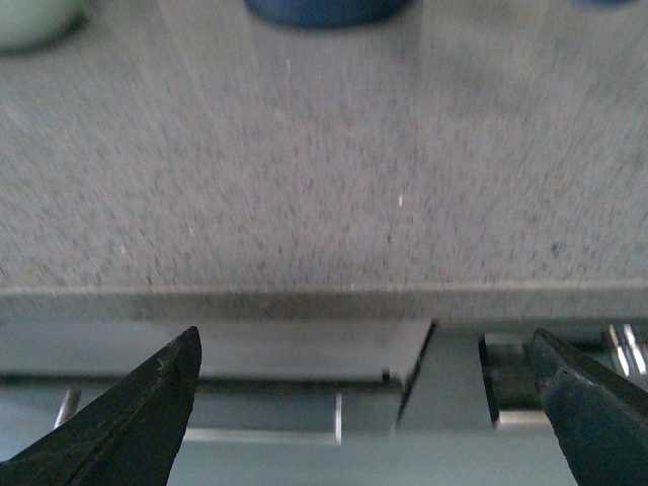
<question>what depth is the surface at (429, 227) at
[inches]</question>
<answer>8.2 inches.</answer>
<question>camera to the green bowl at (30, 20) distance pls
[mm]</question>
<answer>298 millimeters.</answer>
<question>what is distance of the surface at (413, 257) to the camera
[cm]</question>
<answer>19.9 centimeters.</answer>
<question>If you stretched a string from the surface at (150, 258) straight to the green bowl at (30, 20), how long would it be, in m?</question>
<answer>0.232 meters.</answer>
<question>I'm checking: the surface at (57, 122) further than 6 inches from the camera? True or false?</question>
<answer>True.</answer>
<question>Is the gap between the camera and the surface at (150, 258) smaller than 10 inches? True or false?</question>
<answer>True.</answer>
